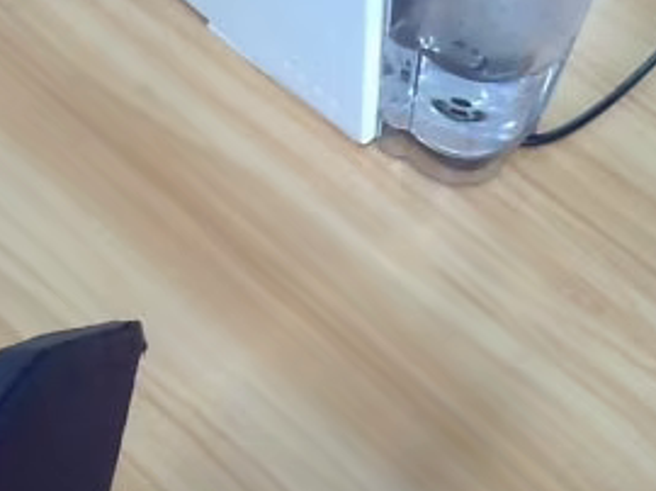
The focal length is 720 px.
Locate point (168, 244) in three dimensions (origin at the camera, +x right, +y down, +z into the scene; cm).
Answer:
(-8.2, 0.1, 39.4)

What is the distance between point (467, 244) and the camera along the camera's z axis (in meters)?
0.393

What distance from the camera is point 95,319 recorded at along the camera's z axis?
1.227 ft

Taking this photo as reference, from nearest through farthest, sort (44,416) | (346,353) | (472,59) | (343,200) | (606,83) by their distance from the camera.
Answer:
(44,416) → (472,59) → (346,353) → (343,200) → (606,83)

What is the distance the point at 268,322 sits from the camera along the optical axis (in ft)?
1.218

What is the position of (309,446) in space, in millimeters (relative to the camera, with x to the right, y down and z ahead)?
(-9, 95, 338)

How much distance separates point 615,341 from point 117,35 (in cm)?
33.5

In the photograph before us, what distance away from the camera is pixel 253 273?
38.5 centimetres

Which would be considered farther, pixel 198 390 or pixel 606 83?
pixel 606 83

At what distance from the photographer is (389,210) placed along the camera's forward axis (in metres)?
0.404

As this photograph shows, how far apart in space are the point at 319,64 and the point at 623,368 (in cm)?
22.4

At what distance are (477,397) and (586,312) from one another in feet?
0.259

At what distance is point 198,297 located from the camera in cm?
37.8

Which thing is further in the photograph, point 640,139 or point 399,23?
point 640,139

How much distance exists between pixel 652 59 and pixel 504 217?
0.152 metres

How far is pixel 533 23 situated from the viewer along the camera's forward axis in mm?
311

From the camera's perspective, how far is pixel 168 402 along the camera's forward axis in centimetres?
35.1

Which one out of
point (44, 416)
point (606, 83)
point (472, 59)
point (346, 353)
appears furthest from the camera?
point (606, 83)

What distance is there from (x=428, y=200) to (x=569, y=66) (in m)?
0.135

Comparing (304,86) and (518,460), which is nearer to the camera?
(518,460)

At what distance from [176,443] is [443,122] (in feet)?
0.672

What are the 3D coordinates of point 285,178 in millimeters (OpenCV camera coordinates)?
(-23, -36, 414)

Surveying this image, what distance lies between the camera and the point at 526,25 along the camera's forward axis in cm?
31.2
